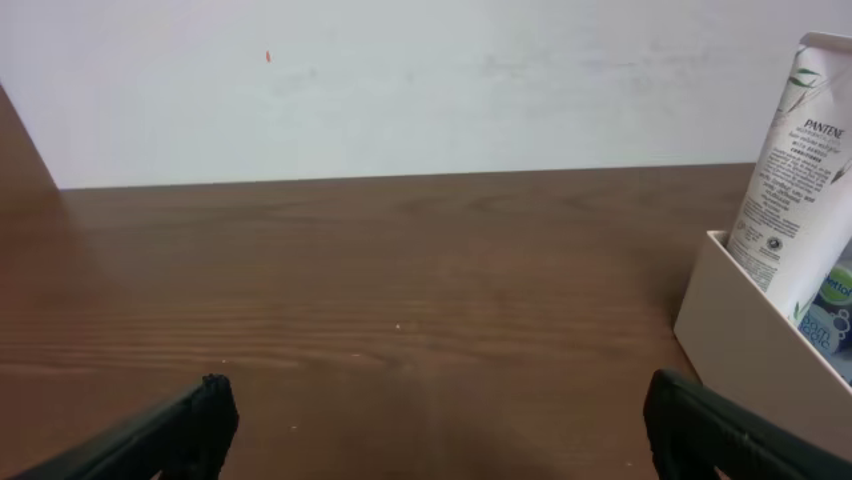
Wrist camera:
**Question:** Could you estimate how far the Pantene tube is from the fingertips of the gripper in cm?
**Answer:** 23.9 centimeters

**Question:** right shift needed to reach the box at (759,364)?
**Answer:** yep

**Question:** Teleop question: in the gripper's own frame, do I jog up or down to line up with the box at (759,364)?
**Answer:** down

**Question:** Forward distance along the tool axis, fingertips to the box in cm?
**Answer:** 10.7 centimeters

